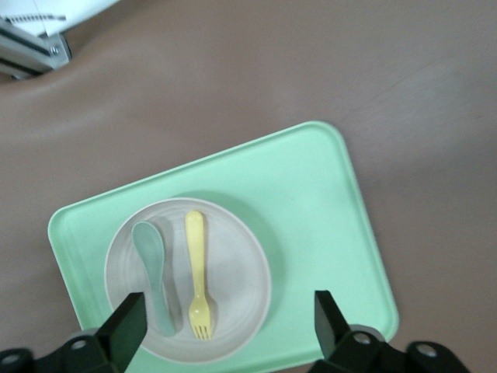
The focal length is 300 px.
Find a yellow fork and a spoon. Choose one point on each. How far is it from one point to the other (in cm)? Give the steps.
Yellow fork: at (199, 312), depth: about 35.4 cm
Spoon: at (147, 238), depth: about 35.0 cm
Difference across the image: about 10.6 cm
Depth difference = 35.4 - 35.0 = 0.4 cm
Distance = sqrt(difference across the image^2 + depth difference^2) = sqrt(10.6^2 + 0.4^2) = 10.6 cm
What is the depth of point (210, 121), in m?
0.352
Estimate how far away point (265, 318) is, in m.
0.360
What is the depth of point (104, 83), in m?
0.364
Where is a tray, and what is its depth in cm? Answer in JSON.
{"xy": [287, 182], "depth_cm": 34.3}
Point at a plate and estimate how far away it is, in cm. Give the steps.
Position in the image: (237, 268)
Edge pixels: (136, 212), (242, 346)
Span in pixels = sqrt((242 - 136)^2 + (346 - 212)^2) = 171 px
Real span: about 19.8 cm
Depth = focal length * real span / span in pixels = 300 * 19.8 / 171 = 34.7 cm
